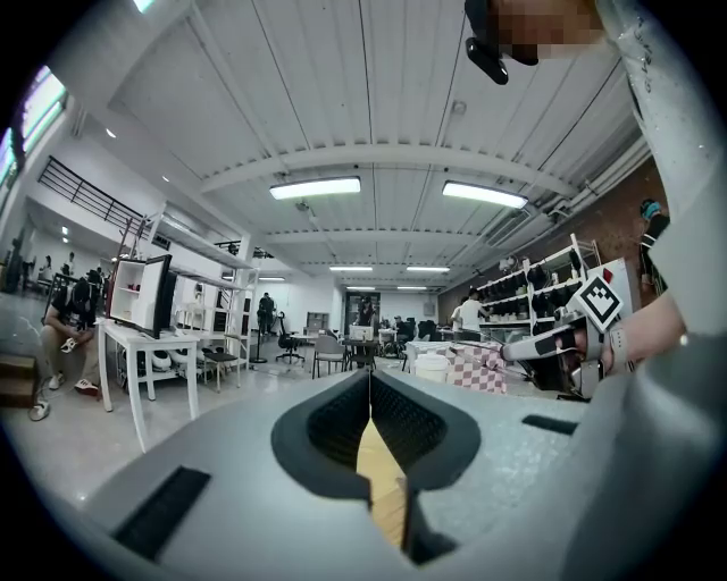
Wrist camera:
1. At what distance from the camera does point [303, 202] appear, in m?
2.196 m.
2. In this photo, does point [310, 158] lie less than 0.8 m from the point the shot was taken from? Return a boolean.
False
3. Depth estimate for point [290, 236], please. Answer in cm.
361.8 cm.
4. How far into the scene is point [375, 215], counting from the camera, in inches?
117.4 in.
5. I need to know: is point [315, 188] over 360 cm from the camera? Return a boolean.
False
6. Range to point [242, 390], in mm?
1696 mm.
